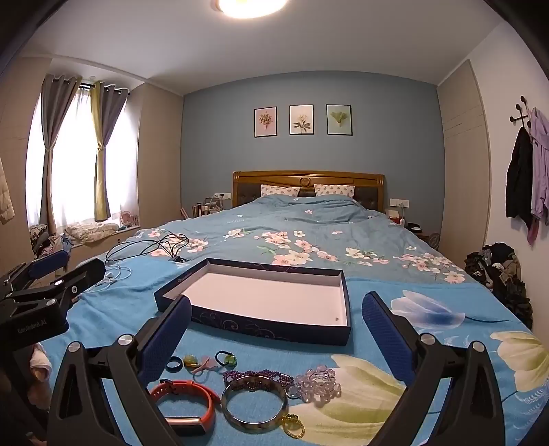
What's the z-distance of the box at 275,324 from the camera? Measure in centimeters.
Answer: 24.7
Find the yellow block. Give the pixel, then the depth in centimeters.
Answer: Not visible
